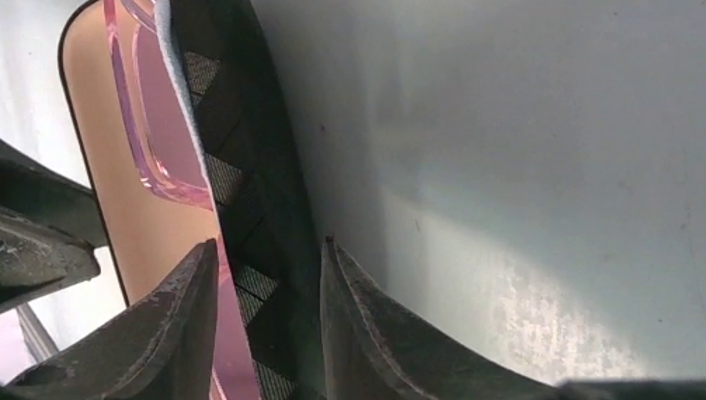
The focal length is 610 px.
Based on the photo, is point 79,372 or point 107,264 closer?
point 79,372

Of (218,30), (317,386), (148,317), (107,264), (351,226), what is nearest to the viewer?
(148,317)

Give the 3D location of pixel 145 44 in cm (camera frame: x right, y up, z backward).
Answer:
(-6.0, 4.5, -16.7)

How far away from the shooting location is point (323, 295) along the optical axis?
137 mm

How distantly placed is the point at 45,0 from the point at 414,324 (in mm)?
350

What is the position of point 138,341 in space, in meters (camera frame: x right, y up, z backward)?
(-0.030, -0.020, -0.082)

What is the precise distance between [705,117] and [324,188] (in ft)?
0.34

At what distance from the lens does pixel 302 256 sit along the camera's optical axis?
0.523ft

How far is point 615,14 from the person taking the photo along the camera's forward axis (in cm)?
10.9

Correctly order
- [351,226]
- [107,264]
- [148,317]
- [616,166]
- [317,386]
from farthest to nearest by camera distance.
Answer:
[107,264]
[351,226]
[317,386]
[616,166]
[148,317]

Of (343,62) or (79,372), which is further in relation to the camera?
(343,62)

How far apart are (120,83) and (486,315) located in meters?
0.12

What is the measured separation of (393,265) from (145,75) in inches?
3.55

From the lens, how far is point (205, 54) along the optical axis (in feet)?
0.45

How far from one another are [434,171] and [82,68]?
122 millimetres

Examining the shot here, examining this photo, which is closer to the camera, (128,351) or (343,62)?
(128,351)

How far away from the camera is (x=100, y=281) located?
1.376 ft

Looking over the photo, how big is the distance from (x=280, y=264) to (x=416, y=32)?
0.06 meters

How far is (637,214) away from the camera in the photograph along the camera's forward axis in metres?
0.12

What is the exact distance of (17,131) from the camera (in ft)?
1.66

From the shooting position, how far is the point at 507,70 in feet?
0.42

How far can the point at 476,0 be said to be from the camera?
0.13 metres

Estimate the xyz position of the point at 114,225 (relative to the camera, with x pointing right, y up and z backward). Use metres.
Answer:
(-0.086, -0.009, -0.210)
